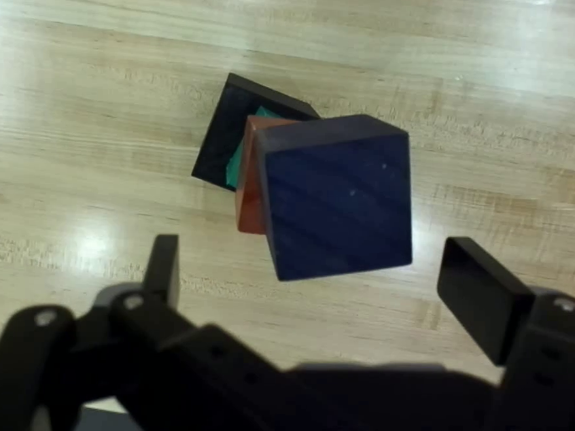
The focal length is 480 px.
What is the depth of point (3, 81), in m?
0.376
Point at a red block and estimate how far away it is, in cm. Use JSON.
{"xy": [250, 206], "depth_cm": 22.3}
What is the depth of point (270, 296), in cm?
42.4
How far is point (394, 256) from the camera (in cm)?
17.5
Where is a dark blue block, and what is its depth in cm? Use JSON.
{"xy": [334, 167], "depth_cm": 16.6}
